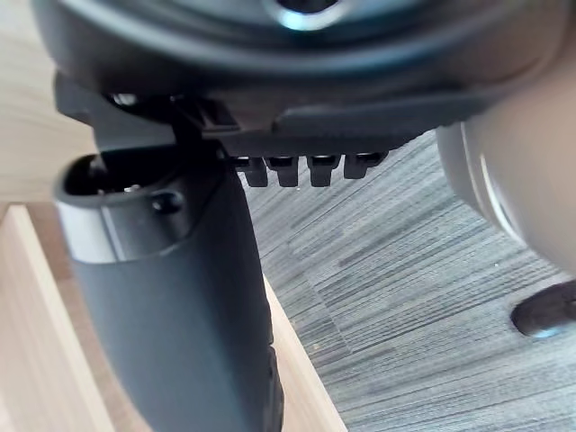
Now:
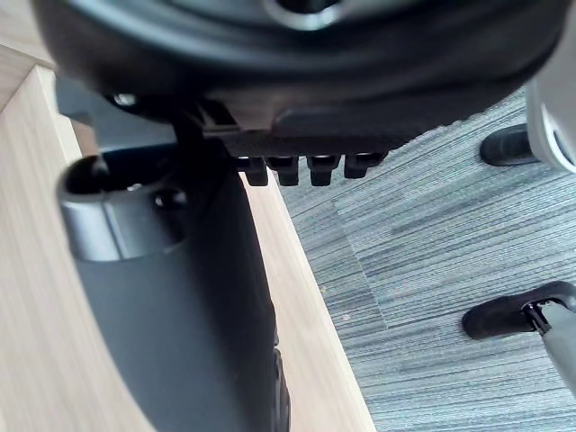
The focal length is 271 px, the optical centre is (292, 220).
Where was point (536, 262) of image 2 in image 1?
[464, 279]
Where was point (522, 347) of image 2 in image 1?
[471, 362]
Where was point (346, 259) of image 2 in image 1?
[307, 293]
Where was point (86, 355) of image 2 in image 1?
[60, 410]
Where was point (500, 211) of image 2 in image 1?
[423, 237]
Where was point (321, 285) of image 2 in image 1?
[291, 319]
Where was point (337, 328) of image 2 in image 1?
[311, 357]
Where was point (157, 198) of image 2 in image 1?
on the gripper
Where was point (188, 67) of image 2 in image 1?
on the gripper
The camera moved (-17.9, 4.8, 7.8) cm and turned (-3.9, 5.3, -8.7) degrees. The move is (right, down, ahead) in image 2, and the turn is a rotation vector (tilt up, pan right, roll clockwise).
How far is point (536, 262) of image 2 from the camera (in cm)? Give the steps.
In image 1: (464, 279)
Lens distortion: small
Without the rotation = (464, 279) rotated by (3.9, -5.3, 8.7) degrees = (420, 279)
Parallax in x = 420 - 536 = -116 px
Pixels from centre = 420 - 292 = 128 px
Depth = (focal length * move right - pixels from centre * move ahead) / parallax = (271 * (-17.9) - 128 * 7.8) / (-116) = (-4850.9 - 998.4) / (-116) = -5849.3 / (-116) = 50.4 cm
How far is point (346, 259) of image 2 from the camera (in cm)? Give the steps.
In image 1: (307, 293)
Lens distortion: small
Without the rotation = (307, 293) rotated by (3.9, -5.3, 8.7) degrees = (272, 273)
Parallax in x = 272 - 346 = -74 px
Pixels from centre = 272 - 292 = -20 px
Depth = (focal length * move right - pixels from centre * move ahead) / parallax = (271 * (-17.9) - (-20) * 7.8) / (-74) = (-4850.9 - (-156)) / (-74) = -4694.9 / (-74) = 63.4 cm
